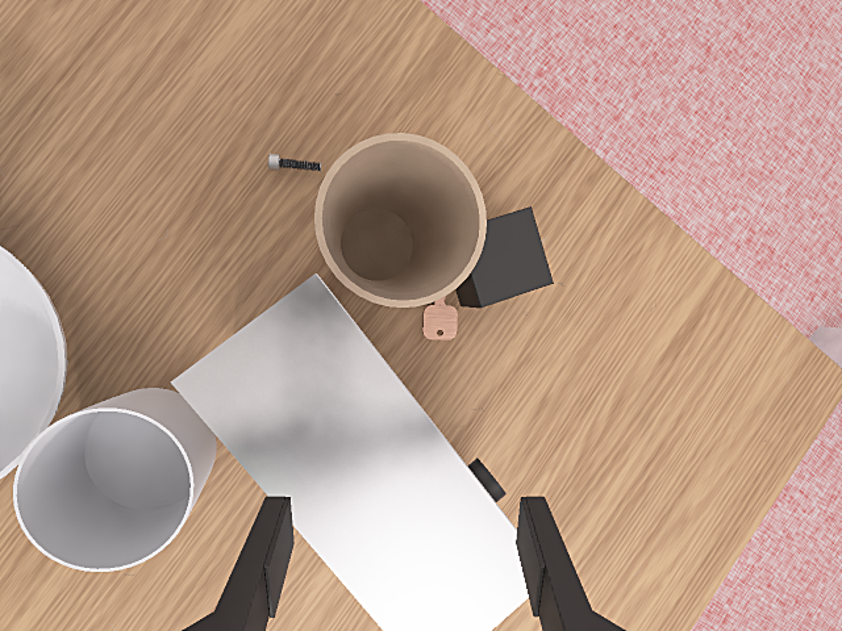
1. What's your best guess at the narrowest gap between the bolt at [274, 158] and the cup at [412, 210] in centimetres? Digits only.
2.9
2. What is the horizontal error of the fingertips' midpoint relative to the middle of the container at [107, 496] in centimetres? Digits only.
12.5
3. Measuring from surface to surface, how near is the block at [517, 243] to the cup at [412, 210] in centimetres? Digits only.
1.1
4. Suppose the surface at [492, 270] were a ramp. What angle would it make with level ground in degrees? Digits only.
0
